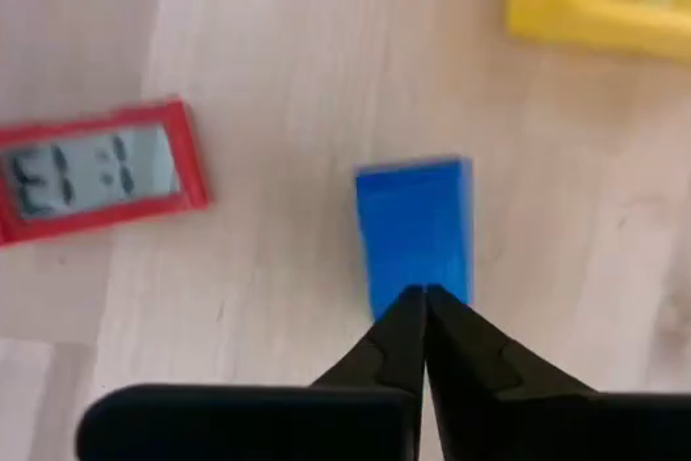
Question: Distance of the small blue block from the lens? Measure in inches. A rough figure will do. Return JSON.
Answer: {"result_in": 6}

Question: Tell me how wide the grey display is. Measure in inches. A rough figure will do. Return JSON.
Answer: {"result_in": 1}

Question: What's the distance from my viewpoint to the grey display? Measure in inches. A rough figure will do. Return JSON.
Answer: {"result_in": 5}

